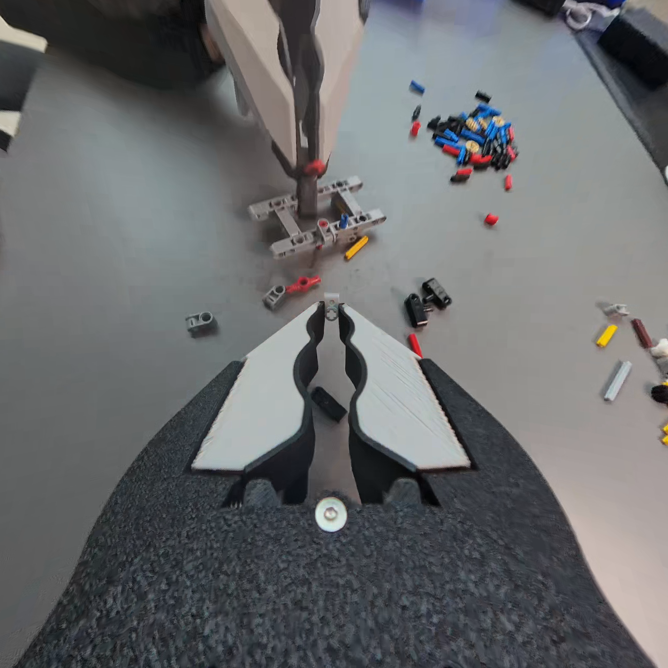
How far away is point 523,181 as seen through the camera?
260 mm

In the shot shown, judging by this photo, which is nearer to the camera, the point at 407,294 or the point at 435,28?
the point at 407,294

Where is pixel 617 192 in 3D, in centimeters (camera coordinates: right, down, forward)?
(28.1, -14.1, 27.8)

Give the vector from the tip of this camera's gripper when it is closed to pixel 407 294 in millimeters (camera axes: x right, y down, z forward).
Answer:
(51, -13, 44)

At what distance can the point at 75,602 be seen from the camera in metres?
0.044

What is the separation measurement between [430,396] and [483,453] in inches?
0.77

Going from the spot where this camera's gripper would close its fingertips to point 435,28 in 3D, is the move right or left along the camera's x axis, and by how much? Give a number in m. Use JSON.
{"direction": "right", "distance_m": 0.118}

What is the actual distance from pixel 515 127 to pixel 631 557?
364 mm

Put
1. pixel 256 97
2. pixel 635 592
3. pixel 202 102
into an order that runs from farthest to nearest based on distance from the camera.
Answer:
pixel 202 102, pixel 635 592, pixel 256 97

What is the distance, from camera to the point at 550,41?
365 mm

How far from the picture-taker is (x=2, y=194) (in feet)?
0.560

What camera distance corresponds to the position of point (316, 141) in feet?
0.396

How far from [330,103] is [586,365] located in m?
0.235

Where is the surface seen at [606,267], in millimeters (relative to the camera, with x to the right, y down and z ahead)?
(233, -57, 239)

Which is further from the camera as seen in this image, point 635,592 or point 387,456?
point 635,592

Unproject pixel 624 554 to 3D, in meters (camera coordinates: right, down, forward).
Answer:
(0.168, 0.128, 0.162)

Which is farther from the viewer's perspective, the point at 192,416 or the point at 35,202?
the point at 35,202

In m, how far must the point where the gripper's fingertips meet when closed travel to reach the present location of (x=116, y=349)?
0.121

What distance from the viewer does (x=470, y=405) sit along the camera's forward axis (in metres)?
0.079

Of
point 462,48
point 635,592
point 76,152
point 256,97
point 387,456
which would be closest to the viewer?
point 387,456

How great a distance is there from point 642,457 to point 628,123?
0.383 metres

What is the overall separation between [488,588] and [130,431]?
0.160 metres

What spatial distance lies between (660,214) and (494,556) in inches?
16.01

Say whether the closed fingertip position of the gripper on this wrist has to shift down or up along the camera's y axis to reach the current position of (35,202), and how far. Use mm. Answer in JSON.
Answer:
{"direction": "up", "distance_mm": 67}

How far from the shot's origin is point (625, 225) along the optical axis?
26.2 centimetres

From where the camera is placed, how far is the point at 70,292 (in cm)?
15.9

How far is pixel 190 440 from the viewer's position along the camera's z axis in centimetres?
6.9
